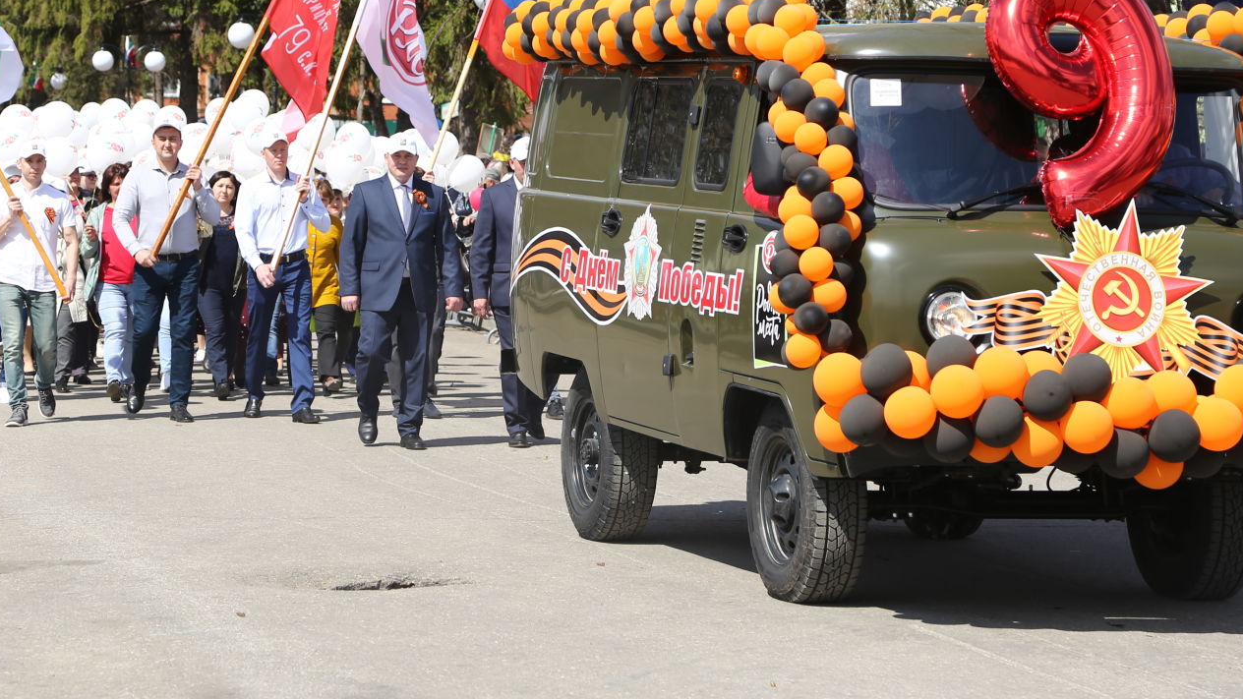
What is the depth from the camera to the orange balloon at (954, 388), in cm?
781.2
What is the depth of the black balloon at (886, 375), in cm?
789.1
